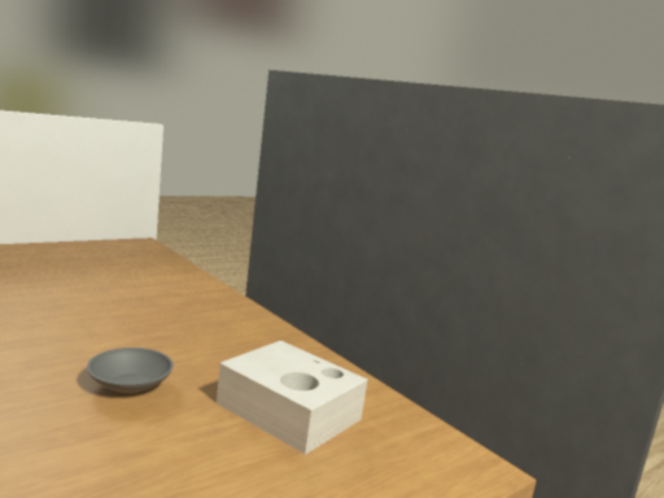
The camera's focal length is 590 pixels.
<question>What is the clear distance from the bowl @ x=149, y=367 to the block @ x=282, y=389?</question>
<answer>0.070 meters</answer>
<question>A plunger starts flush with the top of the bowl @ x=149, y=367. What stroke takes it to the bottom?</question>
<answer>0.027 meters</answer>
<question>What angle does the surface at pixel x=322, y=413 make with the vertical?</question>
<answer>1°</answer>
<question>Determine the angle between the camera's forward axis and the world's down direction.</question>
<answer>76°</answer>
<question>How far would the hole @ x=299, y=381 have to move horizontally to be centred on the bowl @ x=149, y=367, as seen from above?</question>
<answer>0.237 meters</answer>
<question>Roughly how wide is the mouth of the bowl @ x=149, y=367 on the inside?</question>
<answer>0.106 meters</answer>
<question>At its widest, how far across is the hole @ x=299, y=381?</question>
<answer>0.052 meters</answer>
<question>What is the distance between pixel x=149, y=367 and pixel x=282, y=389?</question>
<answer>0.229 meters</answer>
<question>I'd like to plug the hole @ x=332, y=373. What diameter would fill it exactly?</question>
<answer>0.032 meters</answer>
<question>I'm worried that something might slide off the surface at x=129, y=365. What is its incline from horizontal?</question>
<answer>37°</answer>
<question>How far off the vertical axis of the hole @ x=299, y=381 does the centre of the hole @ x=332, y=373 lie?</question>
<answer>0.056 meters</answer>
